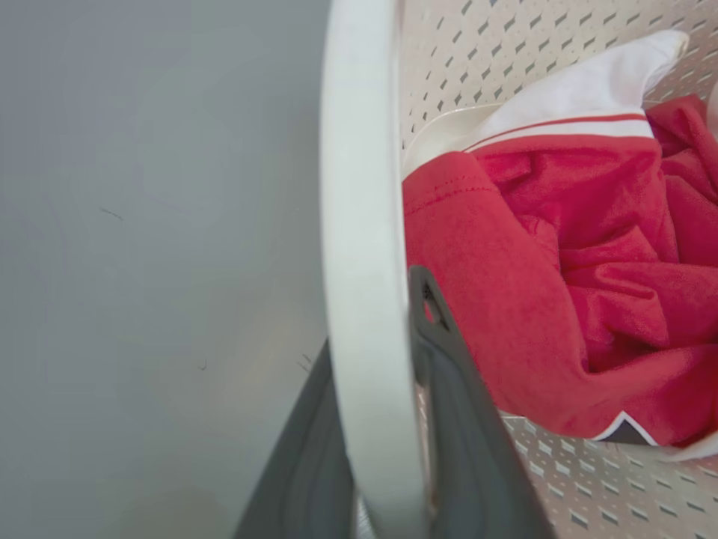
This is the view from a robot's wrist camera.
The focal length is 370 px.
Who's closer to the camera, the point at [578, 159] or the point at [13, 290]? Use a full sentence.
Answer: Between the point at [578, 159] and the point at [13, 290], the one that comes first in depth is the point at [578, 159].
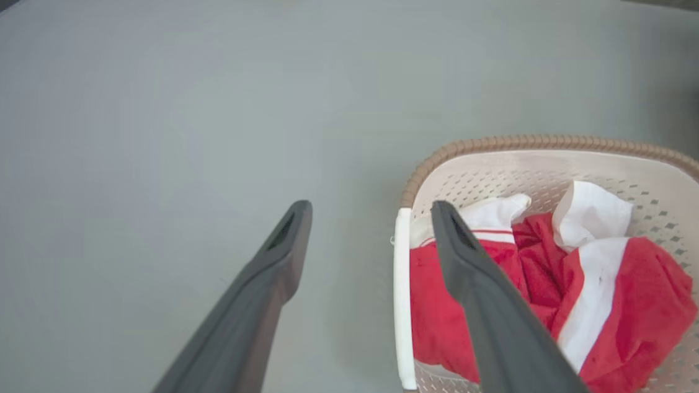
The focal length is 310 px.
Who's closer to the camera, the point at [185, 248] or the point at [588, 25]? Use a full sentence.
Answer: Between the point at [185, 248] and the point at [588, 25], the one that comes first in depth is the point at [185, 248].
